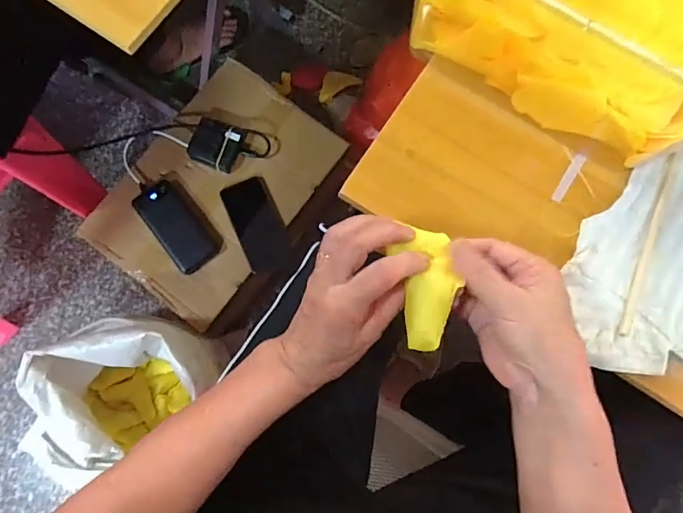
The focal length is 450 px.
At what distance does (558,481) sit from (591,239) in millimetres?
242

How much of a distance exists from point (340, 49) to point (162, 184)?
0.560 metres

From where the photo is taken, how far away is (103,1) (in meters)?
0.514

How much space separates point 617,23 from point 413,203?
251 mm

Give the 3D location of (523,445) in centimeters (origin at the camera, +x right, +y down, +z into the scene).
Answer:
(12.8, 13.6, 33.1)

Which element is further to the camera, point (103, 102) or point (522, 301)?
point (103, 102)

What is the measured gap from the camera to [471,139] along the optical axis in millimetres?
477

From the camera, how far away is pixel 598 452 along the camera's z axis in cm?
29.7

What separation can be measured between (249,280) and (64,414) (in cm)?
33.6

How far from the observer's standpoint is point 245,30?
40.84 inches

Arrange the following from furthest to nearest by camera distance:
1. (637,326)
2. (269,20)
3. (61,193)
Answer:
(269,20) → (61,193) → (637,326)

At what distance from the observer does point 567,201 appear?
46.9 cm

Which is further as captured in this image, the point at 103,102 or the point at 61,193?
the point at 103,102

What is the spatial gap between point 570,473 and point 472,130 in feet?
1.055

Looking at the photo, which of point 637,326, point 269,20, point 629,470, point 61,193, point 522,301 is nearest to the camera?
point 522,301

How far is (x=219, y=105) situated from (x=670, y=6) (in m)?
0.627

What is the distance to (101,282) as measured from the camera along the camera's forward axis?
0.883 meters

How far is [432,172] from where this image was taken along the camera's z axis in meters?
0.467

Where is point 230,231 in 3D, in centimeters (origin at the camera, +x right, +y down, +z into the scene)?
(-19.2, -4.2, 75.7)

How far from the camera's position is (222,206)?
76.3 centimetres

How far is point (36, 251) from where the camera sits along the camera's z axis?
2.909 ft

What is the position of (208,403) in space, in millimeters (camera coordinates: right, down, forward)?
(-104, 114, 336)

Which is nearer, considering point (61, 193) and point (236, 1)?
point (61, 193)
